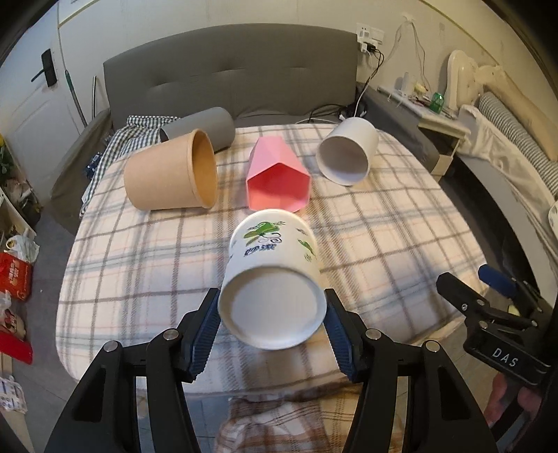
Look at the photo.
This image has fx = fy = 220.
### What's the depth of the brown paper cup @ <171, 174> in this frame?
I'd say 18.0 centimetres.

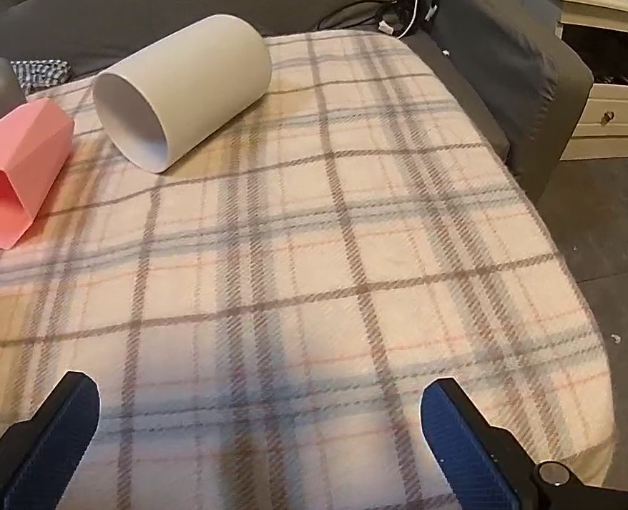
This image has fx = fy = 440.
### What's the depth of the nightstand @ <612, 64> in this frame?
I'd say 89.5 centimetres.

